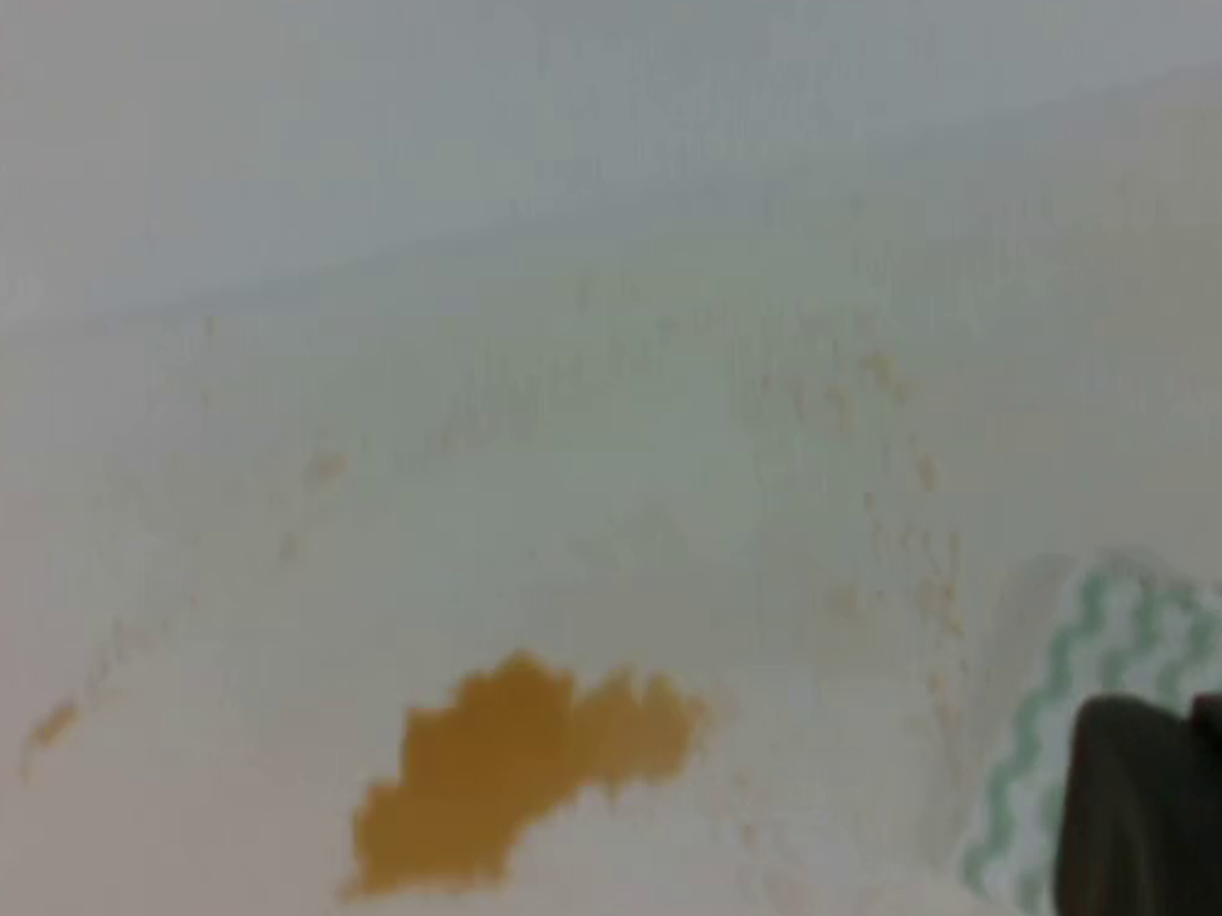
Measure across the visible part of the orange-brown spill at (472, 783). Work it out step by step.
True size ~ 10.8 cm
Endpoints: (354, 854), (653, 676)
Size in the image = sqrt((653 - 354)**2 + (854 - 676)**2) = 348 px
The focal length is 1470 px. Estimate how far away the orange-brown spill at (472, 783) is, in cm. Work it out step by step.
Depth = focal length * true size / size in the image = 1470 * 10.8 / 348 = 45.6 cm
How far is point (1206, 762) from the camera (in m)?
0.100
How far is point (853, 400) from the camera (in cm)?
50.0
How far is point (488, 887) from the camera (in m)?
0.437
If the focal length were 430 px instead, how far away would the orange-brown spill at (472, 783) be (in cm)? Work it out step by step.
Depth = focal length * true size / size in the image = 430 * 10.8 / 348 = 13.3 cm
